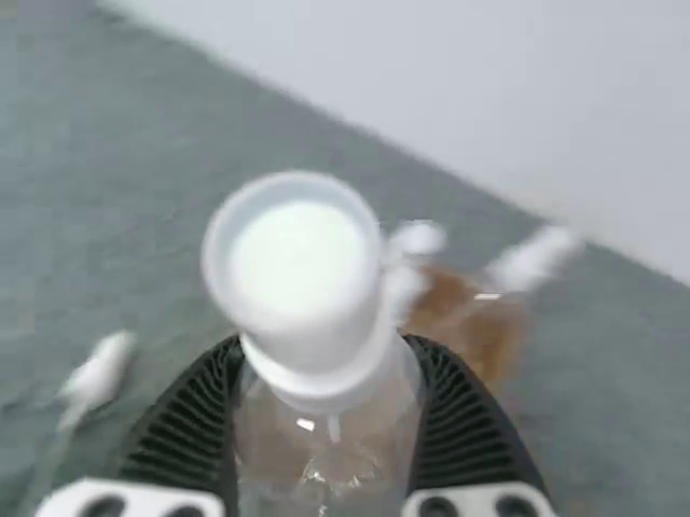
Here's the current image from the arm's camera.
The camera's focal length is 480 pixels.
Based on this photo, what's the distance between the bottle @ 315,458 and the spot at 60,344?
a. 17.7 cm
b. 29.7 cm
b.
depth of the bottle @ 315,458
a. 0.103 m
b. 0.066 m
a.
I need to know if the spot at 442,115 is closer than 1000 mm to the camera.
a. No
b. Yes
b.
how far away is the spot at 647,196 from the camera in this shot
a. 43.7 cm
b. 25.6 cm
a.
